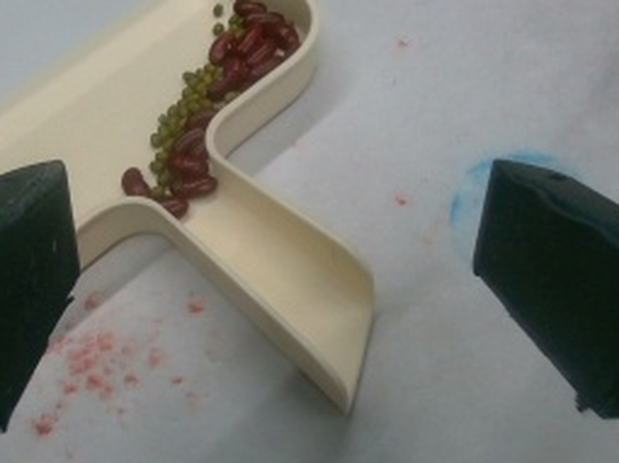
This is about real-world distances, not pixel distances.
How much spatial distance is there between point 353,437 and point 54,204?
0.09m

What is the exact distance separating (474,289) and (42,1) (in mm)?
239

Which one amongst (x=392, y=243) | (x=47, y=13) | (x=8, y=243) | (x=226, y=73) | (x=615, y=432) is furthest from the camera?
(x=47, y=13)

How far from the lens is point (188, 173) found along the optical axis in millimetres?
166

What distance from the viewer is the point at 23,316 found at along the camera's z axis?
0.247 ft

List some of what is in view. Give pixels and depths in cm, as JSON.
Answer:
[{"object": "handle", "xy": [287, 287], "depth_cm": 14.9}]

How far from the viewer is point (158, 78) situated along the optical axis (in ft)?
0.66

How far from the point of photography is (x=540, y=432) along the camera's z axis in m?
0.12

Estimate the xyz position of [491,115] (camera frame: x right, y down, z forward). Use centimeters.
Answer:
(5.8, -3.8, 17.7)

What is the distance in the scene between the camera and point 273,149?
0.581 feet

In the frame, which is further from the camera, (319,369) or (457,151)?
(457,151)

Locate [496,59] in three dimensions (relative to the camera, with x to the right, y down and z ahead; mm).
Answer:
(64, -60, 191)

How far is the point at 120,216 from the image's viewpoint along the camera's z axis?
15.4cm

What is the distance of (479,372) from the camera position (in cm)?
13.3

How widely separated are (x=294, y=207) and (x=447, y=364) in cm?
5.9

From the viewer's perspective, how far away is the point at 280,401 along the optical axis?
13.2 cm

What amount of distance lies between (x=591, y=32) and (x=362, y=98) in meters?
0.08

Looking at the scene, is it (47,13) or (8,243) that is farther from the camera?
(47,13)
